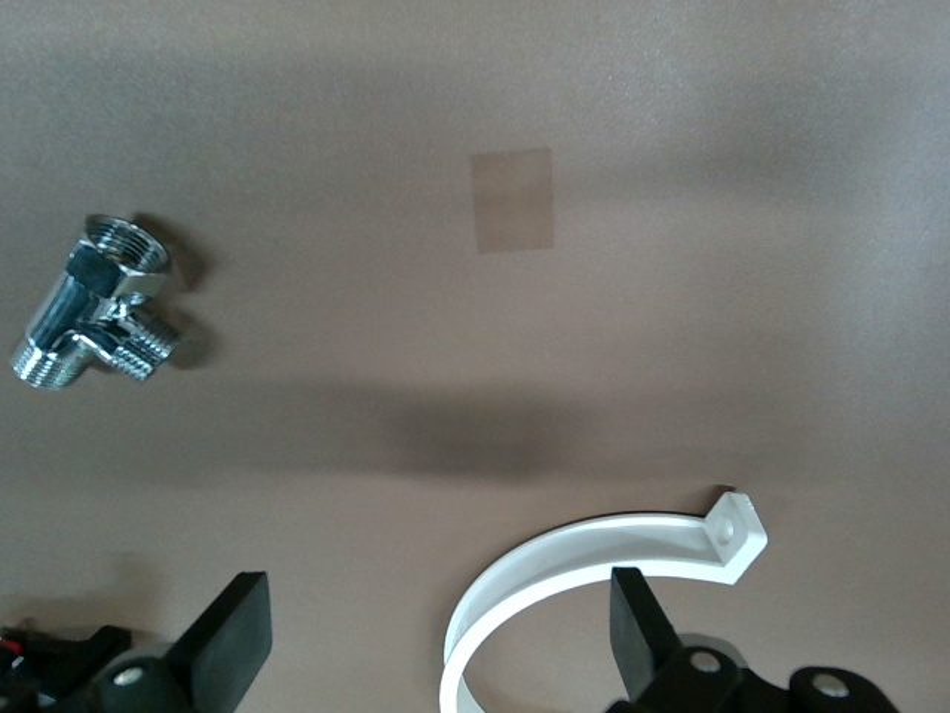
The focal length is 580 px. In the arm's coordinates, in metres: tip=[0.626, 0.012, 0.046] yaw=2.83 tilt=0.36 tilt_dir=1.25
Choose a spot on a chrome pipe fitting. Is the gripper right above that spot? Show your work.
Chrome pipe fitting: pixel (97, 306)
Spot straight below the gripper: (451, 465)
Offset right in the picture ≈ -0.101 m
Offset up in the picture ≈ 0.072 m
Picture right, in the arm's axes = (cos(yaw), sin(yaw)) = (cos(2.83), sin(2.83)) = (-0.952, 0.307)
Picture up, in the arm's axes = (-sin(yaw), cos(yaw)) = (-0.307, -0.952)
Move = offset right × picture right + offset up × picture up = -0.101 × (-0.952, 0.307) + 0.072 × (-0.307, -0.952) = (0.074, -0.100) m
Goal = tip + move = (0.626, 0.012) + (0.074, -0.100) = (0.700, -0.088) m
Length of the move = √(0.074² + (-0.100)²) = 0.124 m
Lined up (within 0.02 m)? 0.124 ≥ 0.02, so no
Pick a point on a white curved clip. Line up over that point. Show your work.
White curved clip: pixel (594, 542)
Spot straight below the gripper: (451, 465)
Offset right in the picture ≈ 0.053 m
Offset up in the picture ≈ -0.030 m
Picture right, in the arm's axes = (cos(yaw), sin(yaw)) = (cos(2.83), sin(2.83)) = (-0.952, 0.307)
Picture up, in the arm's axes = (-sin(yaw), cos(yaw)) = (-0.307, -0.952)
Move = offset right × picture right + offset up × picture up = 0.053 × (-0.952, 0.307) + (-0.030) × (-0.307, -0.952) = (-0.041, 0.045) m
Goal = tip + move = (0.626, 0.012) + (-0.041, 0.045) = (0.585, 0.057) m
Length of the move = √((-0.041)² + 0.045²) = 0.061 m
Already lined up (within 0.02 m)? 0.061 ≥ 0.02, so no
